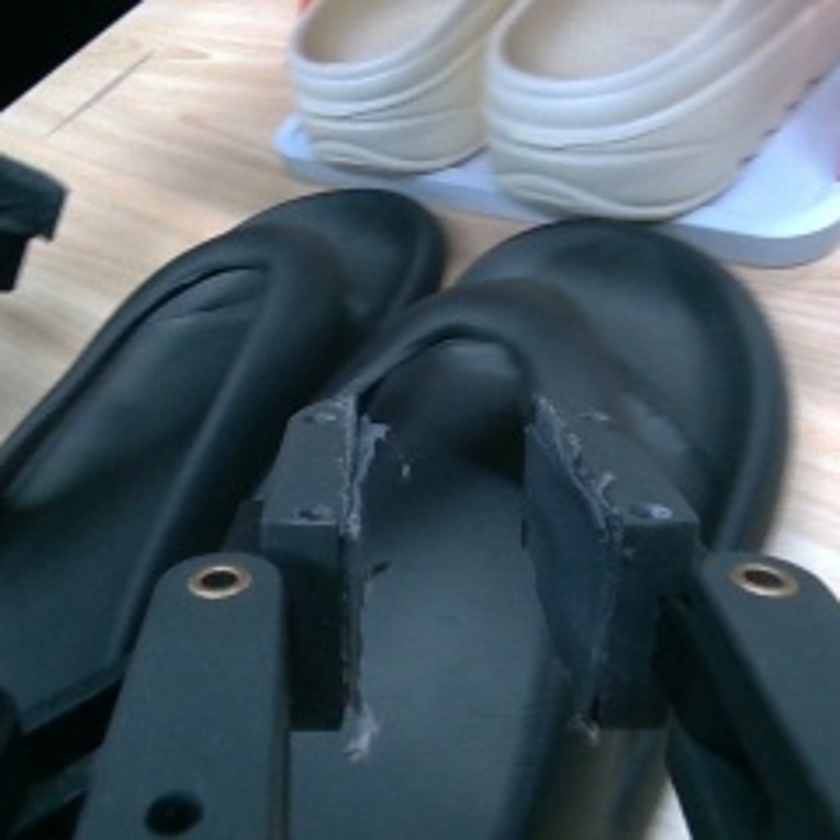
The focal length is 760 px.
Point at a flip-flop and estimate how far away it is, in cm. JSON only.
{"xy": [547, 428], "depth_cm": 9.5}
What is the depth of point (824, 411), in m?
0.207
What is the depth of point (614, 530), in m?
0.074
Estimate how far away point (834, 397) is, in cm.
20.9
